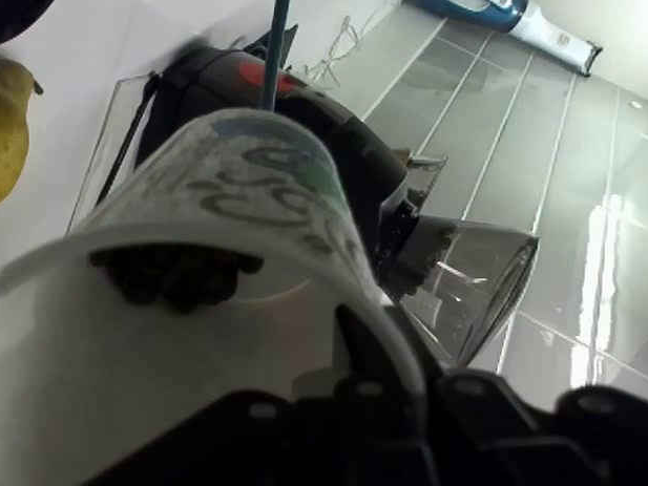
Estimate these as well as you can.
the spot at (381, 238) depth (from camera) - 25.4 in
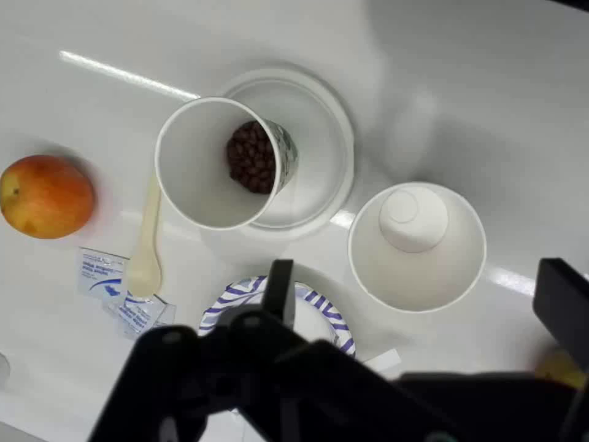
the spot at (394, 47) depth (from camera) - 14.4 in
